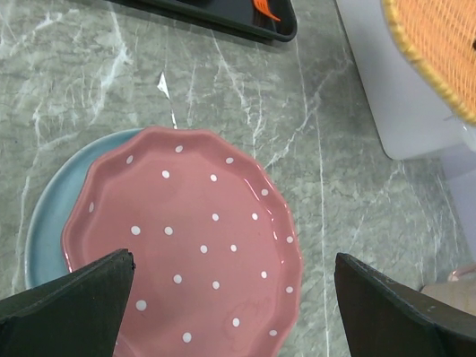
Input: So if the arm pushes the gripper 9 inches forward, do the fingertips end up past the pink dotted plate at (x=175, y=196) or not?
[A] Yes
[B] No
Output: A
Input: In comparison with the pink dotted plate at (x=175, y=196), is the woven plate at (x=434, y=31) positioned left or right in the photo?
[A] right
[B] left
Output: A
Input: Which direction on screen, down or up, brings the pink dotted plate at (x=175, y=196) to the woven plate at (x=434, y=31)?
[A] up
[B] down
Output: A
